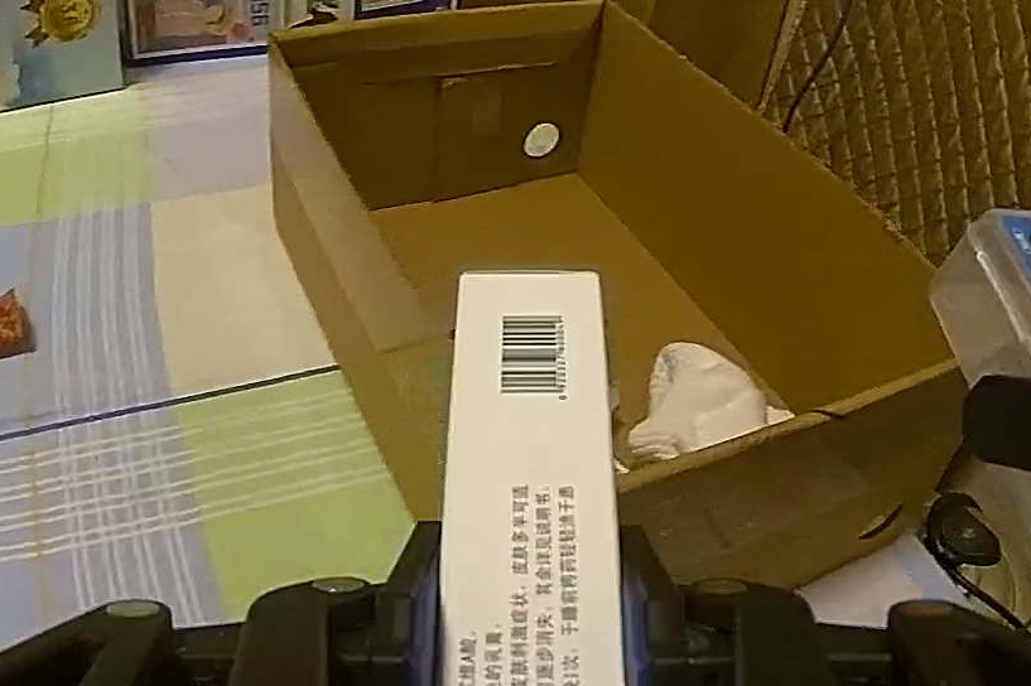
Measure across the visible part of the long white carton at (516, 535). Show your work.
Physical size ≈ 2.5 cm
Edge pixels: (442, 535), (618, 535)
Apparent size = 618 − 442 = 176 px
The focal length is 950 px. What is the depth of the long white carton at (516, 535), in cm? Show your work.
Distance = focal length × physical size ÷ apparent size = 950 × 2.5 ÷ 176 = 13.5 cm
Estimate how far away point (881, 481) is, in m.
0.359
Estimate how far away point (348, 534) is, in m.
0.395
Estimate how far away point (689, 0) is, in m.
0.994
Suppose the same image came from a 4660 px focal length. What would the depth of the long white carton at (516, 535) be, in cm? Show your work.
Distance = focal length × physical size ÷ apparent size = 4660 × 2.5 ÷ 176 = 66.2 cm
